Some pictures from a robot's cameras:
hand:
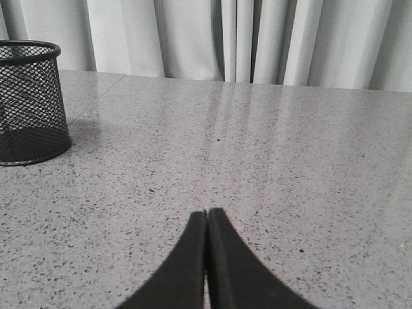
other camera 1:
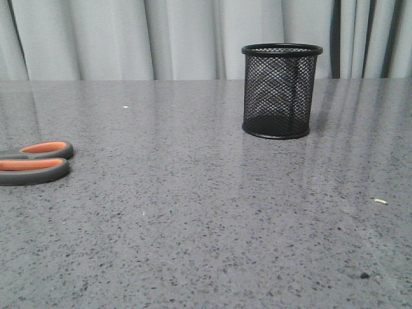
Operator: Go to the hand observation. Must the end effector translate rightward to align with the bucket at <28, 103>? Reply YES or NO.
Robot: NO
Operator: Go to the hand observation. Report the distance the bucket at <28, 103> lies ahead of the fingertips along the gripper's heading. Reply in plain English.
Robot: I'd say 0.173m.
